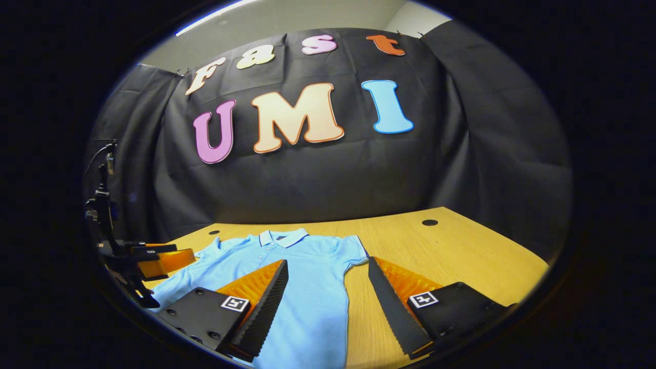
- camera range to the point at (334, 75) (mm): 547
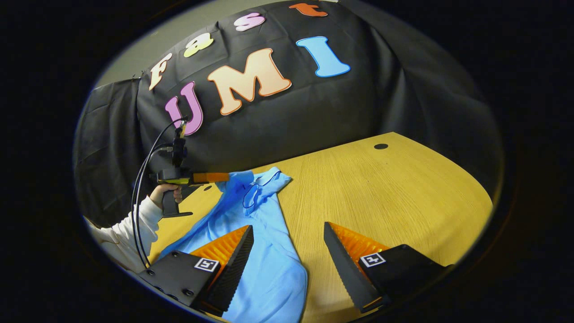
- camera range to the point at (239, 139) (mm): 647
